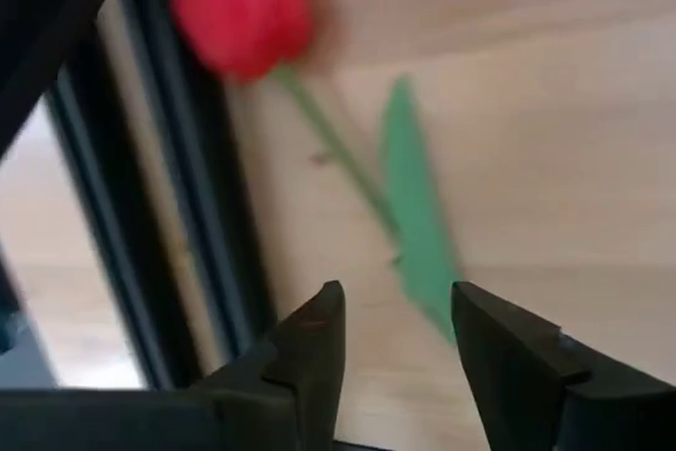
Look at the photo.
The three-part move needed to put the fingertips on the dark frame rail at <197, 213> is 8.1 cm to the left, 0.2 cm up and 6.9 cm forward.
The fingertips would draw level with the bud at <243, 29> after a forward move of 5.5 cm.
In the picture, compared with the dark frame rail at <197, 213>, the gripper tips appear lower.
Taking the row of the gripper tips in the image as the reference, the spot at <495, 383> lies below it.
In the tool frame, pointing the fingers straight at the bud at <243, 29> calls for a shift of 5.0 cm to the left and 7.2 cm up.
